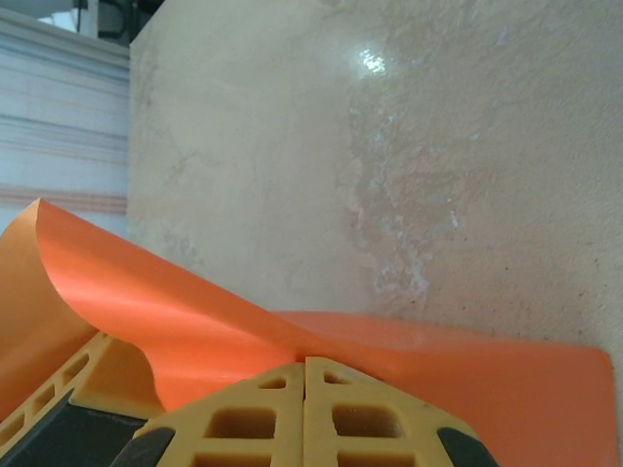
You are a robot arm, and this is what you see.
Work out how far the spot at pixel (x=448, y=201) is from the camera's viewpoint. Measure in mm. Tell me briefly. From the viewpoint of this photo, the spot at pixel (x=448, y=201) is 240mm away.
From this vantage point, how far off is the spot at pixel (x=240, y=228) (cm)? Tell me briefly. The depth of the spot at pixel (x=240, y=228) is 40.6cm.
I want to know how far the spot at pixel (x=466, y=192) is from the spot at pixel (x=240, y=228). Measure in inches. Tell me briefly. From the spot at pixel (x=466, y=192) to the spot at pixel (x=240, y=228) it is 9.1in.
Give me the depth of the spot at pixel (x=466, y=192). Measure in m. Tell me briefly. The spot at pixel (x=466, y=192) is at a depth of 0.232m.
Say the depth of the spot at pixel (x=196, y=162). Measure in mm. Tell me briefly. Seen from the camera, the spot at pixel (x=196, y=162) lies at a depth of 486mm.
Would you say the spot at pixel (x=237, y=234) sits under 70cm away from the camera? Yes
